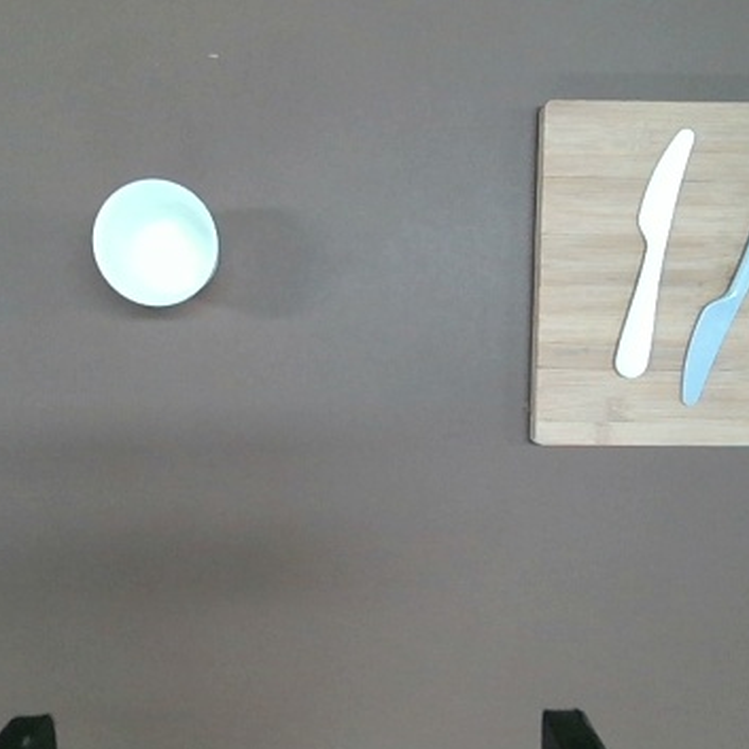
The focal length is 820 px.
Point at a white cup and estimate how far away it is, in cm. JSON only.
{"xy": [158, 242], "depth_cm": 56.9}
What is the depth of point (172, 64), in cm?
56.7
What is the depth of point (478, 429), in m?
0.597
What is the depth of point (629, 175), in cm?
56.5
